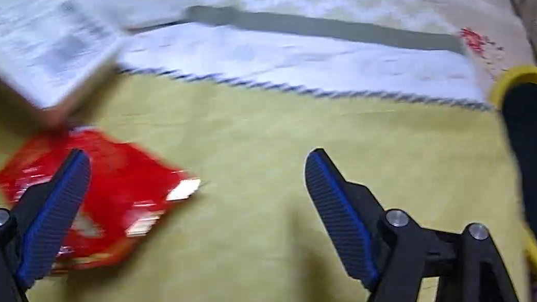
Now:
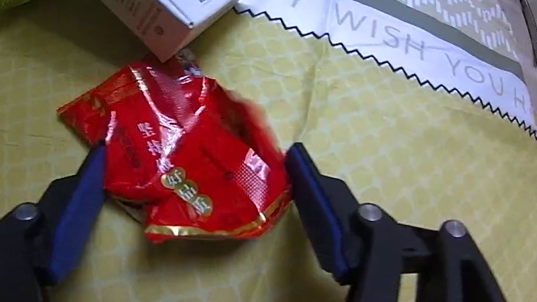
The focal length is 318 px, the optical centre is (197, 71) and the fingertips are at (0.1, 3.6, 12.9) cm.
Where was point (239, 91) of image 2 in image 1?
[132, 145]
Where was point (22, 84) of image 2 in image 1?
out of view
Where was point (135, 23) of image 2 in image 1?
[26, 110]
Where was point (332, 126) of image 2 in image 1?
[218, 160]
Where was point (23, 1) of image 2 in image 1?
out of view
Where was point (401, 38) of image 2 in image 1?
[300, 54]
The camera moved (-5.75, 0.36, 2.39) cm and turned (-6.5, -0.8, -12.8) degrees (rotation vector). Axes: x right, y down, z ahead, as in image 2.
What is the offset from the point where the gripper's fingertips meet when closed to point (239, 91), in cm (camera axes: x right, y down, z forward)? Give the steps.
In image 1: (132, 145)
Lens distortion: small
Without the rotation = (132, 145) rotated by (6.5, 0.8, 12.8) degrees = (127, 93)
Parallax in x = 127 − 239 = -112 px
Pixels from centre = 127 − 197 = -70 px
Depth = (focal length × move right − pixels from centre × move ahead) / parallax = (318 × (-5.75) − (-70) × 2.39) / (-112) = (-1828.5 − (-167.3)) / (-112) = -1661.2 / (-112) = 14.8 cm
Right of the camera = (x − centre x) × depth / focal length = (239 − 197) × 14.8 / 318 = 2.0 cm
Down from the camera = (y − centre y) × depth / focal length = (91 − 71) × 14.8 / 318 = 0.9 cm
Offset = (right, down, depth) − fingertips = (2.0, 0.9, 14.8) − (0.1, 3.6, 12.9) = (1.9, -2.7, 1.9) cm
Between the fingers? no
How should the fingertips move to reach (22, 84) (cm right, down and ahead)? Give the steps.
In image 1: out of view, so can't triangulate
Depth by eye ≈ 14.9 cm
Right of the camera ≈ -9.2 cm
Down from the camera ≈ 0.7 cm
Offset = (right, down, depth) − fingertips = (-9.2, 0.7, 14.9) − (0.1, 3.6, 12.9) = (-9.3, -2.9, 2.0) cm
Between the fingers? no
